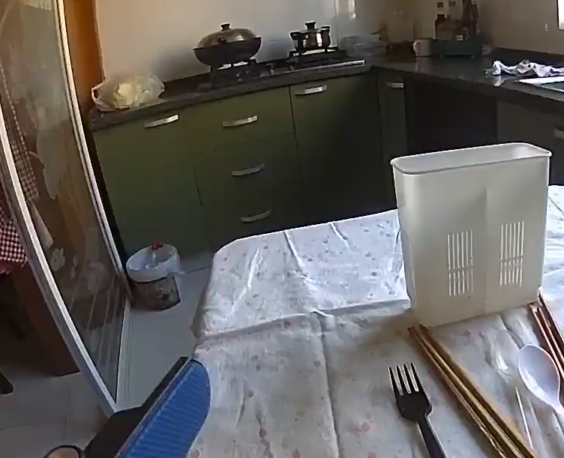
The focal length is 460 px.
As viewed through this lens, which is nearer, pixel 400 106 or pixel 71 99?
pixel 71 99

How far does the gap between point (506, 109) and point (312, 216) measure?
1205 mm

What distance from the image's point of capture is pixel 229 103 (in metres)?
1.915

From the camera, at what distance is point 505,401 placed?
12.73 inches

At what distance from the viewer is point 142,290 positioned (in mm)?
1916

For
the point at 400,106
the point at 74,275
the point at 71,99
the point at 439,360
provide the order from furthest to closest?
the point at 400,106
the point at 71,99
the point at 74,275
the point at 439,360

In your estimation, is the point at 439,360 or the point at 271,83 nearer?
the point at 439,360

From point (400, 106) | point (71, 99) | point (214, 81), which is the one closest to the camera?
point (71, 99)

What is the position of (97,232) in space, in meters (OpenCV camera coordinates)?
(-0.755, 0.013, 1.765)

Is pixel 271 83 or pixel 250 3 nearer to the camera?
pixel 271 83

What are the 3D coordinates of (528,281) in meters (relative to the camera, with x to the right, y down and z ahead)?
(0.242, 0.053, 0.410)

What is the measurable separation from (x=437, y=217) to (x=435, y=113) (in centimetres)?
131.1

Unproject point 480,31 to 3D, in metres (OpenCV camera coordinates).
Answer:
(0.910, -0.971, 1.938)

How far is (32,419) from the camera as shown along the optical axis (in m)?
1.388

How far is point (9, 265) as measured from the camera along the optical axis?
1286 millimetres

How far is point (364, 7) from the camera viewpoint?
240.1cm

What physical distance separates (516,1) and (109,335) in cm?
210.7

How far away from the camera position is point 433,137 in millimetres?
1617

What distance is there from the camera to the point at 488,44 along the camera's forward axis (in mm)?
1919

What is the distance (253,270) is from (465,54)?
1.796m

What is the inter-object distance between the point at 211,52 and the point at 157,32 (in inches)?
18.23

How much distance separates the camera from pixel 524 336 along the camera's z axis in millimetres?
381

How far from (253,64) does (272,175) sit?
1.951 feet
